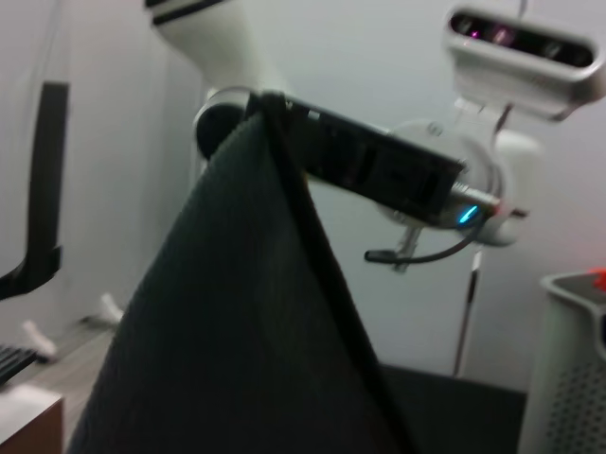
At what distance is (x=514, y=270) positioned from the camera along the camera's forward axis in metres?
0.694

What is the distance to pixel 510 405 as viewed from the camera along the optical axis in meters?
0.660

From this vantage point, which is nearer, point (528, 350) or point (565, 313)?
point (565, 313)

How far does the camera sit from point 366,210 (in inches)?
28.24

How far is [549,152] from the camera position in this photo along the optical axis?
65.9 centimetres

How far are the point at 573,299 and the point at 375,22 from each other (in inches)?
15.21

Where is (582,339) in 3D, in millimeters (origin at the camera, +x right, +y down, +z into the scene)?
(234, 94, 495)

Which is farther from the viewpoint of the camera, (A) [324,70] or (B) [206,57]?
(A) [324,70]

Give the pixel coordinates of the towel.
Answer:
(238, 340)

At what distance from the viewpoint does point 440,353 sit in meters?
0.728

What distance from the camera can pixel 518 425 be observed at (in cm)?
62.2

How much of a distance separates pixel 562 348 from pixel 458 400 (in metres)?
0.176

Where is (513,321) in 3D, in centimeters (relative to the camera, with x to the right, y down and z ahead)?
(24.8, 11.2, 70.0)

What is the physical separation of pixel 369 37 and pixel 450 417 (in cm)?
44.4

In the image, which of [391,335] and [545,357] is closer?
[545,357]

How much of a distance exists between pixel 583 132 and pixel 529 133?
5.7 centimetres

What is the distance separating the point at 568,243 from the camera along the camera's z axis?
67.7 centimetres

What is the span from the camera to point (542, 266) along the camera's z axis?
687 mm
